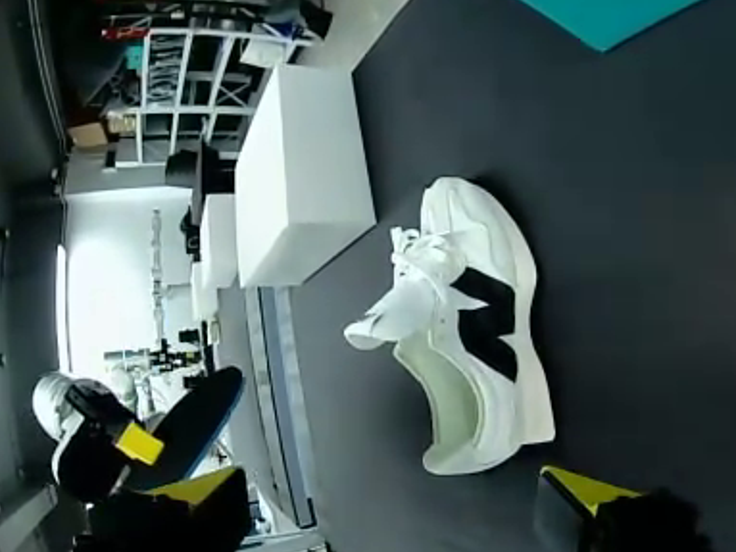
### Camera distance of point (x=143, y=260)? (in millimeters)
4344

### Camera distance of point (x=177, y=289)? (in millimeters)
3947

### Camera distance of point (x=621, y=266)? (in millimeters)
276

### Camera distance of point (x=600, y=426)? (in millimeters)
286

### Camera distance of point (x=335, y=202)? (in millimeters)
584

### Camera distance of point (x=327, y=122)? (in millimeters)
618

